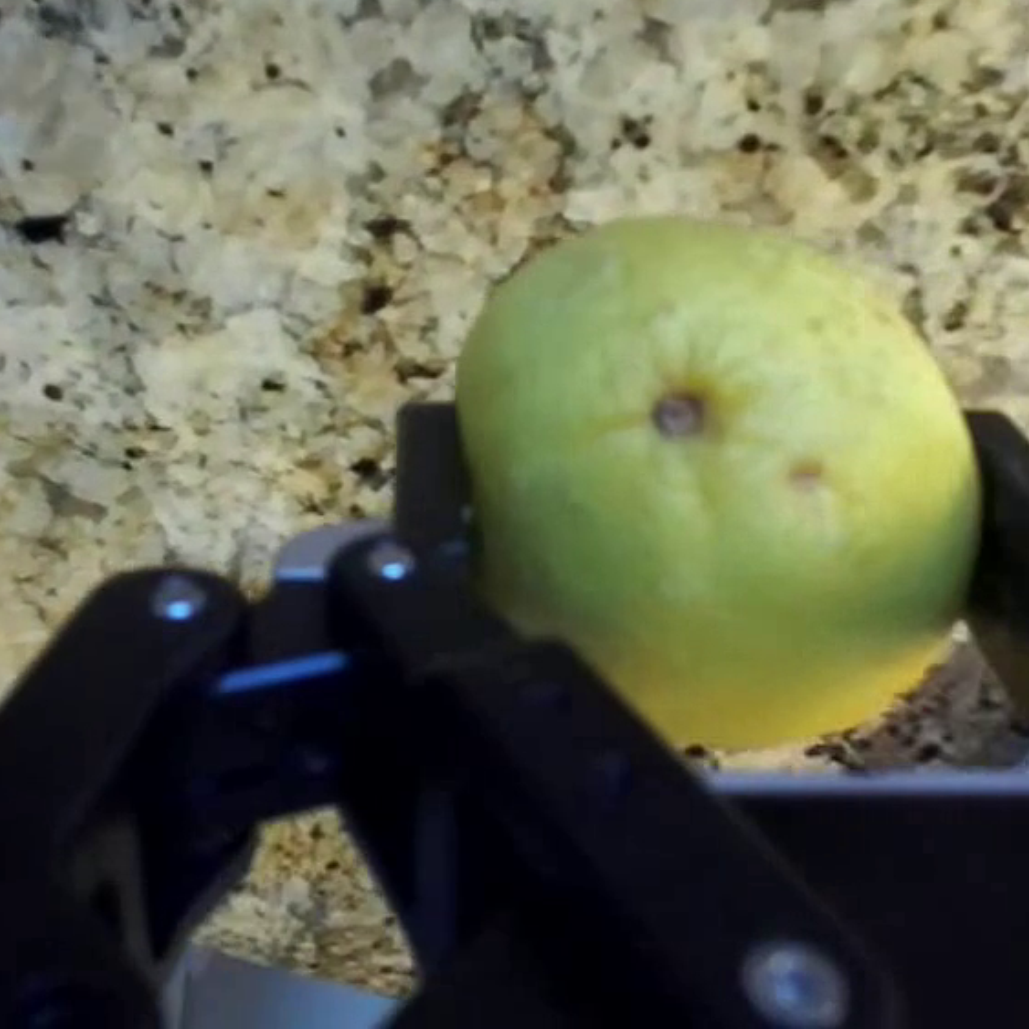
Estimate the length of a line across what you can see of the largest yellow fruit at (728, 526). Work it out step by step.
True size ≈ 6.0 cm
Endpoints: (687, 219), (758, 745)
Size in pixels = √((758 - 687)² + (745 - 219)²) = 531 px
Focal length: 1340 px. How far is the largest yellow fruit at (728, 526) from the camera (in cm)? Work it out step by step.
Distance from the camera = focal length × true size / size in pixels = 1340 × 6.0 / 531 = 15.1 cm
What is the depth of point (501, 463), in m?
0.15
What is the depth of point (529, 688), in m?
0.10
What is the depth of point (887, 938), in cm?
8.2
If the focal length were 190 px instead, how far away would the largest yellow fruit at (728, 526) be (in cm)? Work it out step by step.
Distance from the camera = focal length × true size / size in pixels = 190 × 6.0 / 531 = 2.1 cm
